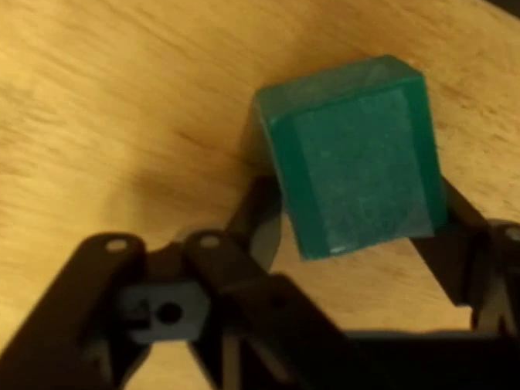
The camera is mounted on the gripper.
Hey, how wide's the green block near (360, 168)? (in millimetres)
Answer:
about 39mm
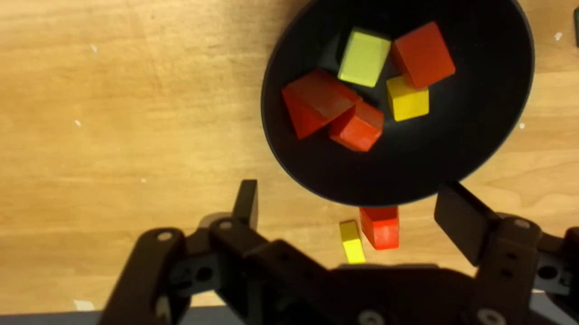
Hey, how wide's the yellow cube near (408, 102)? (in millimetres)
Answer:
about 28mm
